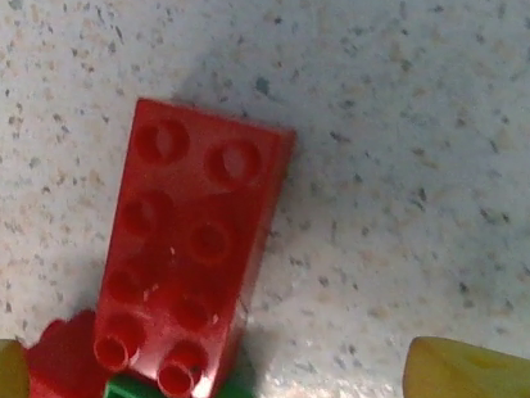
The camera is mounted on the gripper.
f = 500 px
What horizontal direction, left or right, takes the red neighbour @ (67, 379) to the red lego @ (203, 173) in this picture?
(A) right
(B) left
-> (A)
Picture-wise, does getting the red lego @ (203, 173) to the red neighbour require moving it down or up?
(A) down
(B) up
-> (A)
